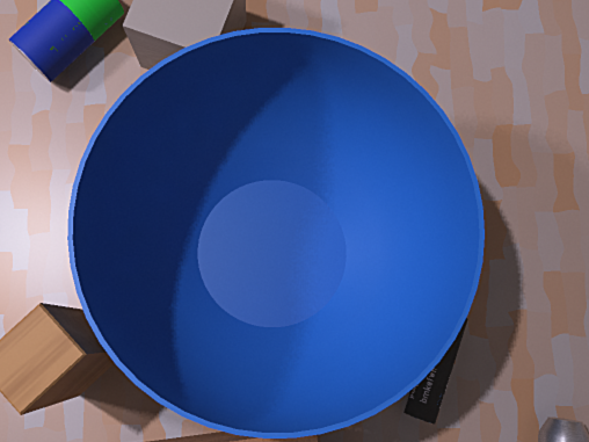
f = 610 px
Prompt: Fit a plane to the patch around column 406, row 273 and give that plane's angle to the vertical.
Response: 33°

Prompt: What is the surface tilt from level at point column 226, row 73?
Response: 79°

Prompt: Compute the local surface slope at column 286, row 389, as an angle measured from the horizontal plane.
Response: 59°

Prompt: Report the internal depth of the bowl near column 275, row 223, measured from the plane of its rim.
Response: 7.5 centimetres

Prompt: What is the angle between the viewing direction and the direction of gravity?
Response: 11°

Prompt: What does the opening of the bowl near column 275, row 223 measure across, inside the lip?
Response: 14.2 centimetres

